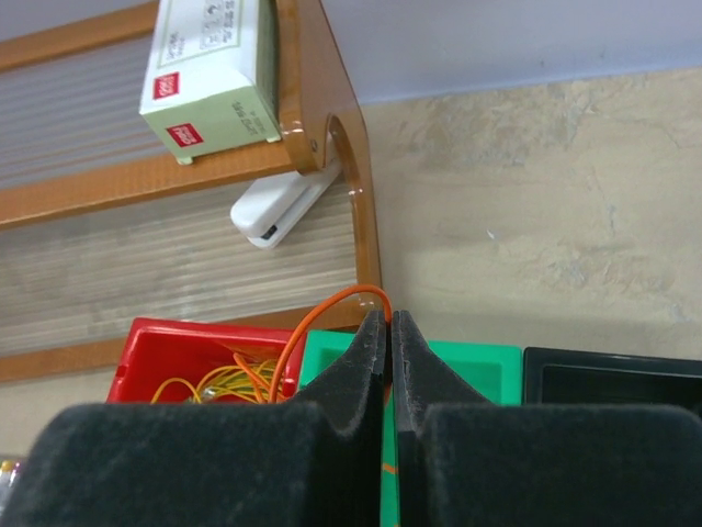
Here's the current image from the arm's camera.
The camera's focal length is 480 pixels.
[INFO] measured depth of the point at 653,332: 12 inches
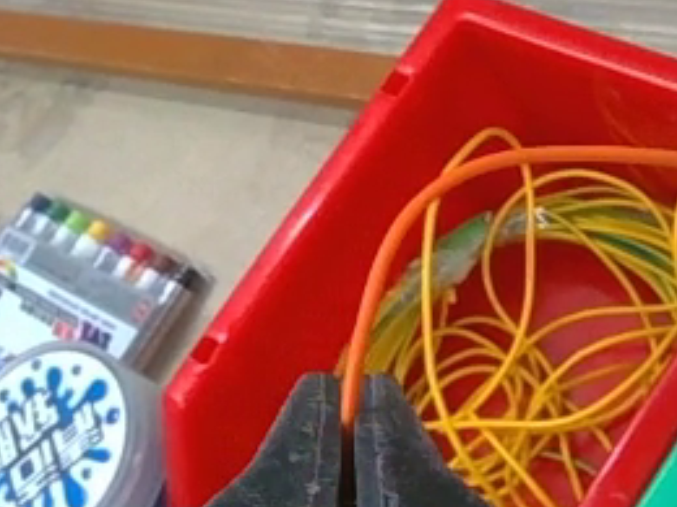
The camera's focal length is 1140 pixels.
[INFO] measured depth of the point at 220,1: 18 inches
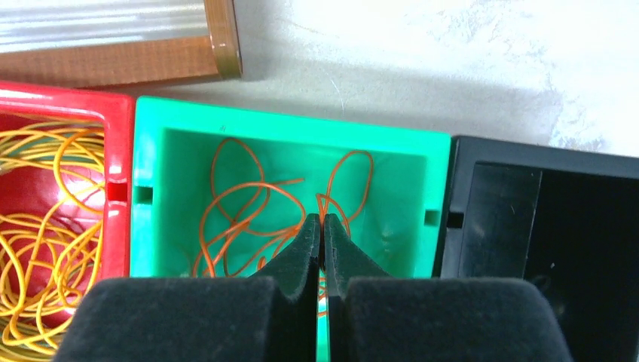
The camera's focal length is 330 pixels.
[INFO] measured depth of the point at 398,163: 6 inches
